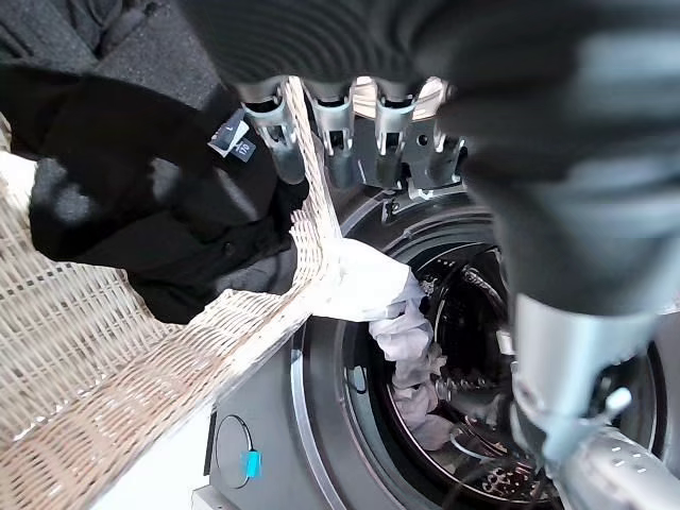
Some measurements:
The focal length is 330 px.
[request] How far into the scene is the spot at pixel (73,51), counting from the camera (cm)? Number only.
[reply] 17.5
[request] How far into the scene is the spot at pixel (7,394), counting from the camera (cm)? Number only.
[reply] 21.0
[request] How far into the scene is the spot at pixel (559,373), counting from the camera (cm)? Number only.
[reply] 9.6
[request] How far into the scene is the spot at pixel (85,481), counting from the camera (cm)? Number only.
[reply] 20.1
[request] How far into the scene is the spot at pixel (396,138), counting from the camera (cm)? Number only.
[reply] 14.8
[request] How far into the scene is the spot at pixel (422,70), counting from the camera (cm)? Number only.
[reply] 6.2
